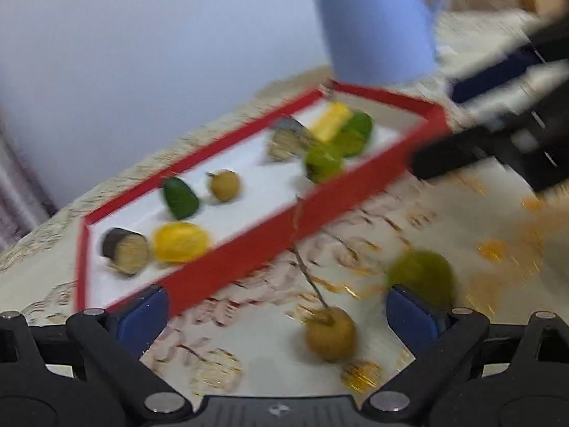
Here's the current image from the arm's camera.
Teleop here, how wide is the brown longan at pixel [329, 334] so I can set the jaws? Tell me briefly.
Approximately 25mm.
